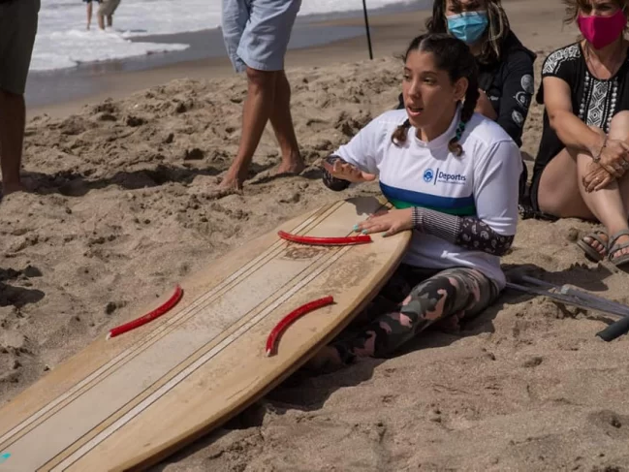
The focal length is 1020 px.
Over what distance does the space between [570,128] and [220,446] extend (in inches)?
87.0

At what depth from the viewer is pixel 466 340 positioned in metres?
3.34

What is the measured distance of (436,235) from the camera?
11.3ft

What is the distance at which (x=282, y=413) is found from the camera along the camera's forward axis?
2.87m

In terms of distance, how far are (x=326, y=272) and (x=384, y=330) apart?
1.00 feet

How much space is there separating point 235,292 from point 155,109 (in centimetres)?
354

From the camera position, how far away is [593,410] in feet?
8.73

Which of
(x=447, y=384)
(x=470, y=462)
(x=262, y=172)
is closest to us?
(x=470, y=462)

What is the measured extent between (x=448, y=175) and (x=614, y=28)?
1.22 meters

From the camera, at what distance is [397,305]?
343 cm

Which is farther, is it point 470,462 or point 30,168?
point 30,168

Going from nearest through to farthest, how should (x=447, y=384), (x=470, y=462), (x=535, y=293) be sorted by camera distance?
(x=470, y=462) → (x=447, y=384) → (x=535, y=293)

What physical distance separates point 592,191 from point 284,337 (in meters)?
1.70

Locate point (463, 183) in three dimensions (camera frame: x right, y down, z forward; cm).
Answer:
(50, -18, 343)

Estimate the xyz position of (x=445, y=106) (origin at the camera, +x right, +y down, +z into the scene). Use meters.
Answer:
(0.44, -0.43, 3.39)

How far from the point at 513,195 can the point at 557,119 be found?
0.95 meters

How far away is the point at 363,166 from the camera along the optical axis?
3.74m

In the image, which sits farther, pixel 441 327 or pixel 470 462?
pixel 441 327

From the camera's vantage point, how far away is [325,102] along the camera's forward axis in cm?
673

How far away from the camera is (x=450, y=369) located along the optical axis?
307cm

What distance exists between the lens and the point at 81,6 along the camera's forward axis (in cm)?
1737

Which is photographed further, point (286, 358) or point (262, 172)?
point (262, 172)

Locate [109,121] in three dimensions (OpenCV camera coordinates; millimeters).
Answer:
(-1333, -742, 6610)
